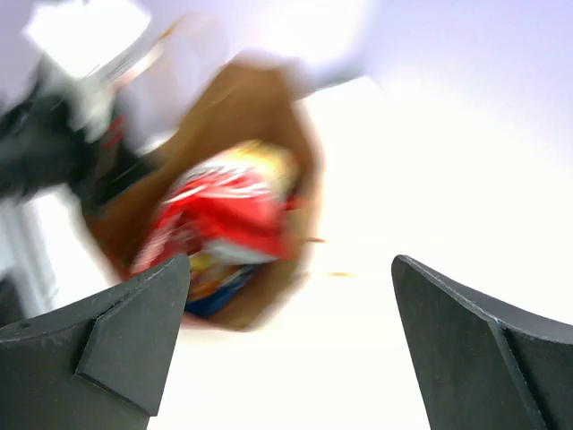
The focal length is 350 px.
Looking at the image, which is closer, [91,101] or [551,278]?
[91,101]

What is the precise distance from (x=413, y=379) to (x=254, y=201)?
0.418 metres

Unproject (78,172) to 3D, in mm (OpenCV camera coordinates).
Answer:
(-151, -34, 244)

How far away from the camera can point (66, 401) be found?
0.229 feet

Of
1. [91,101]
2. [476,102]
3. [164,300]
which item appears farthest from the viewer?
[476,102]

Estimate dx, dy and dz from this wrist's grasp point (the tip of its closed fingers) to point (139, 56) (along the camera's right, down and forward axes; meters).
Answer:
(-0.094, -0.119, 0.065)

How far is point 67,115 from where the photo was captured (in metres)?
0.225

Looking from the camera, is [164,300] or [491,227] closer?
[164,300]

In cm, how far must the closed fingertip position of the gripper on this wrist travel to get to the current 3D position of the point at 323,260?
45.5

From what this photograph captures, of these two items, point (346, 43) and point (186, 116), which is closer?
point (186, 116)

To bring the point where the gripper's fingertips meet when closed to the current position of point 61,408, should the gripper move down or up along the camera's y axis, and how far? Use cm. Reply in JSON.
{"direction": "down", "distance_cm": 2.0}

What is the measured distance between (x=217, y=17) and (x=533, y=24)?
1.530 ft

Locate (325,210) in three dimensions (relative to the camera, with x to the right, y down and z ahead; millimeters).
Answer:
(58, -18, 642)

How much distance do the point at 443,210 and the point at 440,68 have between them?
269mm

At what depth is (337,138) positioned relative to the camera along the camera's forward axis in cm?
72.3

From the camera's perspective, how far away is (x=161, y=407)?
18.32 inches

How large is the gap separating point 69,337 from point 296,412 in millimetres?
491

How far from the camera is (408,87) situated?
735 millimetres

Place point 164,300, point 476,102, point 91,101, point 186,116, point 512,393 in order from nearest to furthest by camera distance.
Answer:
point 512,393 → point 164,300 → point 91,101 → point 186,116 → point 476,102

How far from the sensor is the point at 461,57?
61.0 cm

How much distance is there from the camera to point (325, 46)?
72.8cm

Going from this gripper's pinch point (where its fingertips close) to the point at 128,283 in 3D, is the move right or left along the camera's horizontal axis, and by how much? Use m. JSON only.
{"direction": "left", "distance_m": 0.049}

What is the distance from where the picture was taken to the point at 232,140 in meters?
0.442

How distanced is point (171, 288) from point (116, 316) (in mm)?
39

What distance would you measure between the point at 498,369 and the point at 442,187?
2.309 ft

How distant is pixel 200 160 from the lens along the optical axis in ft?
1.362

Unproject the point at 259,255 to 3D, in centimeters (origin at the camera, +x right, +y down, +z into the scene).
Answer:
(-3.0, 3.0, 30.5)
